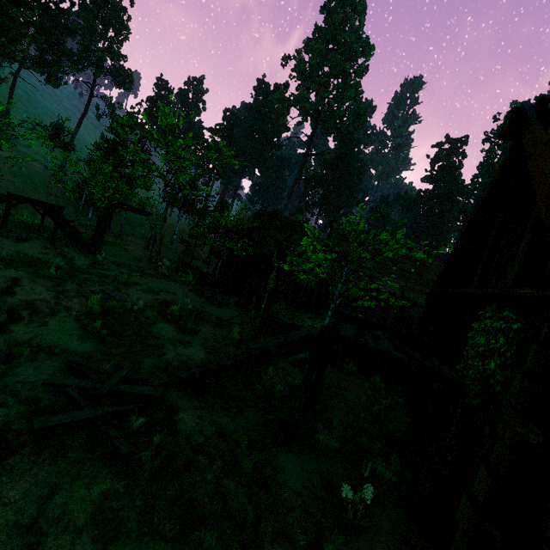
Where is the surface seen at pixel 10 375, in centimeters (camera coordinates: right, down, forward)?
(-449, 172, 467)

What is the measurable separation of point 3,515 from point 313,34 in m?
68.3

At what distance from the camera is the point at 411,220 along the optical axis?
6488 centimetres

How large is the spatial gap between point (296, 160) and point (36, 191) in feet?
177

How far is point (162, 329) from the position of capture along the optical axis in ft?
26.8

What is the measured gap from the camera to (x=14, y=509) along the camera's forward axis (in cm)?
291

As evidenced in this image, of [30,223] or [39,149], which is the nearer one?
[30,223]

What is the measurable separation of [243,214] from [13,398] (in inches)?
597

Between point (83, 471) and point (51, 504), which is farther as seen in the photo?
point (83, 471)

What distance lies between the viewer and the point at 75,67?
3903 cm

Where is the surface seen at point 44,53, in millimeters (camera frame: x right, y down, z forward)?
(-32120, -30804, 38281)

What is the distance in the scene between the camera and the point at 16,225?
47.7 feet

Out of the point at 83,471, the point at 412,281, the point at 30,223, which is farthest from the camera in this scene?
the point at 412,281

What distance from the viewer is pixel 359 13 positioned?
173 ft

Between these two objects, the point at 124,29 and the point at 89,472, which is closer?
the point at 89,472

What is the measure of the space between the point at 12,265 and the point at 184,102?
6043 cm

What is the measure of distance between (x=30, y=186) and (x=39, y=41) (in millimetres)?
21484

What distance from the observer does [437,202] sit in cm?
5566

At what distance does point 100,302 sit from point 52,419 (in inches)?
188

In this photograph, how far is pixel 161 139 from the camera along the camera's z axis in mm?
24766

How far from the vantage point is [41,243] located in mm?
13734

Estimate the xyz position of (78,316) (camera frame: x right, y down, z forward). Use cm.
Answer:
(-532, 113, 746)

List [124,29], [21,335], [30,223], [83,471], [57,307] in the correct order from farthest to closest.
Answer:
1. [124,29]
2. [30,223]
3. [57,307]
4. [21,335]
5. [83,471]
